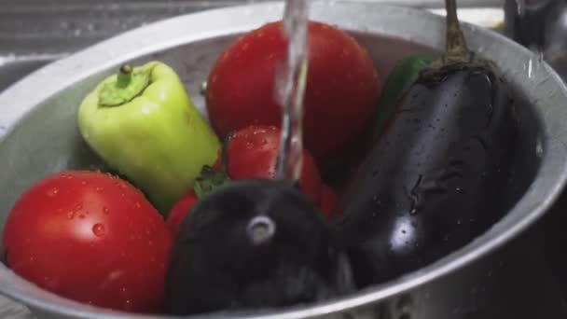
In this image, the green stem located at [124, 87] is behind the black vegetable located at [255, 251] by roughly 6.4 inches.
The depth of the green chili pepper located at [149, 131] is 24.6 inches.
The red tomato located at [324, 89] appears at a camera distance of 25.0 inches.
